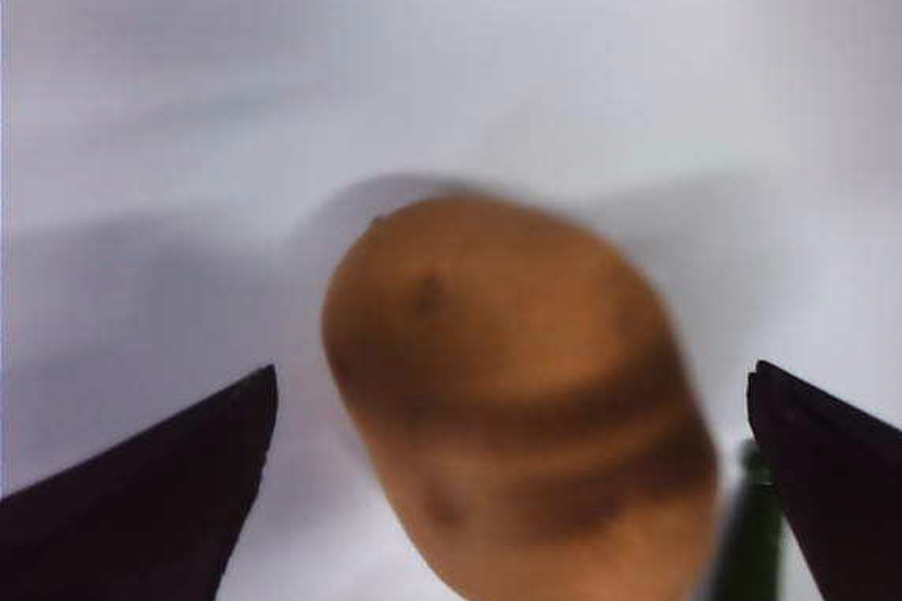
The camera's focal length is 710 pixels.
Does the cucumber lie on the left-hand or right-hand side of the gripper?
right
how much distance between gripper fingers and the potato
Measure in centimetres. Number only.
1
